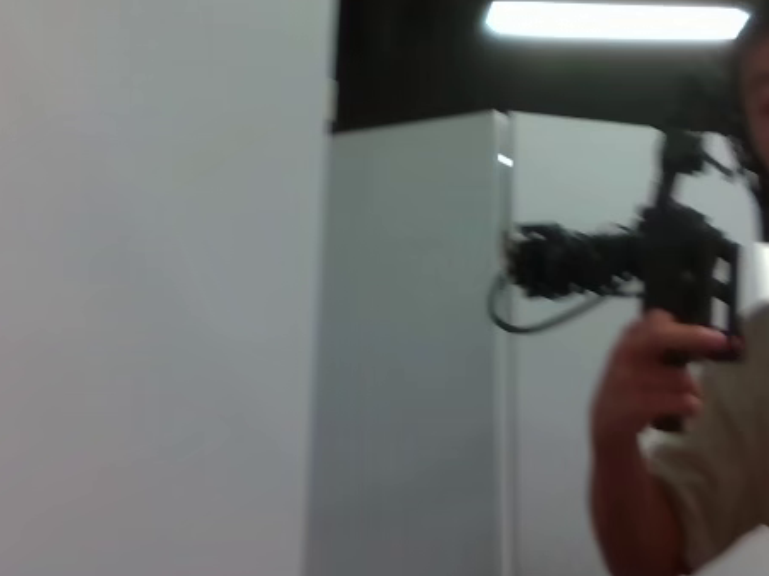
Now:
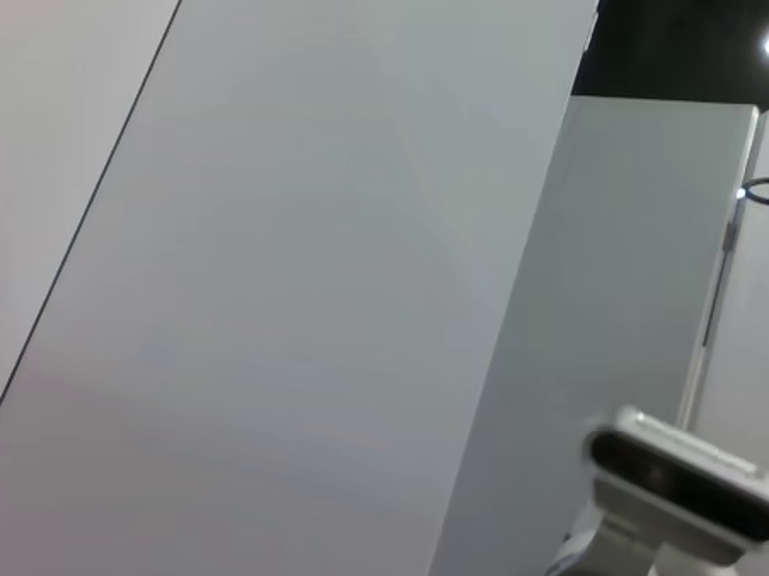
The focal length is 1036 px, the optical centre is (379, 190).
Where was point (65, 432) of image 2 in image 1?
out of view
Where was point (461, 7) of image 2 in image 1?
[195, 104]
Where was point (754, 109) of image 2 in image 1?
[496, 113]
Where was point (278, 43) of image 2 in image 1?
[2, 187]
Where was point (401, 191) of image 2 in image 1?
[179, 316]
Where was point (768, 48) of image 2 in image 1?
[491, 26]
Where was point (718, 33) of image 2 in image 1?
[446, 18]
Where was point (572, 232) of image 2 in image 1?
[362, 276]
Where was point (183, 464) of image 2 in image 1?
out of view
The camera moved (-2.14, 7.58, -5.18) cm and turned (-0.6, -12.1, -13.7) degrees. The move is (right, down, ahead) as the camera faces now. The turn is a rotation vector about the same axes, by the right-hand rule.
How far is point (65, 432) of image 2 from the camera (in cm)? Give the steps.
Same point in image 1: out of view, so can't triangulate
Depth by eye: about 88.2 cm
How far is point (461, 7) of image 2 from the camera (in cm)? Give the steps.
Same point in image 1: (195, 104)
Lens distortion: small
Without the rotation = (195, 104) rotated by (0.6, 12.1, 13.7) degrees = (440, 80)
Shift in y = 80 - 7 = 73 px
Pixels from centre = 80 - 190 = -110 px
Depth = (focal length * move down - pixels from centre * move ahead) / shift = (1036 * 7.58 - (-110) * (-5.18)) / 73 = (7852.88 - 569.8) / 73 = 7283.08 / 73 = 99.8 cm
